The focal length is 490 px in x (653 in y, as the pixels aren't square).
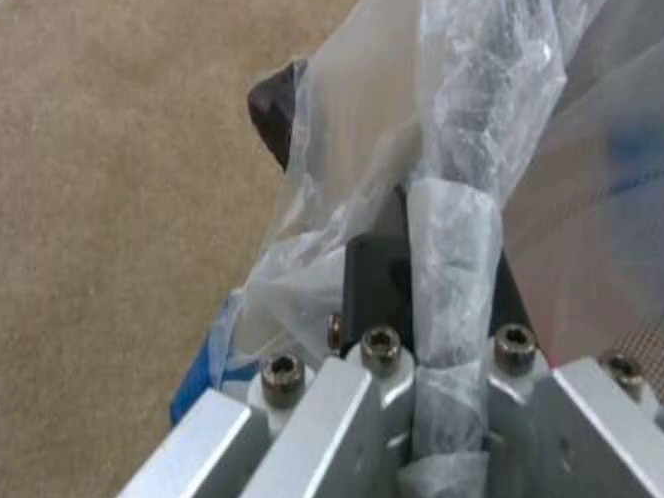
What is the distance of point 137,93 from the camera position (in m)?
0.570

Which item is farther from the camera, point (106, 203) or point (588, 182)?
point (106, 203)

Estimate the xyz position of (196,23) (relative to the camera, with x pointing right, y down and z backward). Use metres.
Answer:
(-0.178, -0.224, -0.652)

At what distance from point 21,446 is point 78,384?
49mm

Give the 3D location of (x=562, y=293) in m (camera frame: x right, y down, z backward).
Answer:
(0.109, 0.016, -0.223)

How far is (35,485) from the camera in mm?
375

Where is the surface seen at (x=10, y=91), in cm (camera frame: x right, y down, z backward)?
(-33.5, -12.4, -52.9)

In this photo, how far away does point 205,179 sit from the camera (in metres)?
0.536

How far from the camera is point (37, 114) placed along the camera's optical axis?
1.717 ft

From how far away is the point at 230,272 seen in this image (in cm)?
49.2

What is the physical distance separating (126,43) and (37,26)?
9.5 cm

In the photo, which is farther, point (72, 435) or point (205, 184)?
point (205, 184)

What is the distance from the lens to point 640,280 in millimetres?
201

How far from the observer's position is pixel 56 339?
426 millimetres

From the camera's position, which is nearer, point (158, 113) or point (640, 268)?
point (640, 268)

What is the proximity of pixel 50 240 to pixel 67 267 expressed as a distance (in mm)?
28

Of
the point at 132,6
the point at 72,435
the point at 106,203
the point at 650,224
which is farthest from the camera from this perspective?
the point at 132,6

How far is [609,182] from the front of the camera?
0.193 metres

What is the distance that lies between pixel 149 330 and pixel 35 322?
0.089m

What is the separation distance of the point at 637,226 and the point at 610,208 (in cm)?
1.2

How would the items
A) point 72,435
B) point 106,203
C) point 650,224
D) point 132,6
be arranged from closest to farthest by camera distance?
point 650,224, point 72,435, point 106,203, point 132,6

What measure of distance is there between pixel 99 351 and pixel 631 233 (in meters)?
0.405

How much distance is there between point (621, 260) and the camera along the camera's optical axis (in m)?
0.203
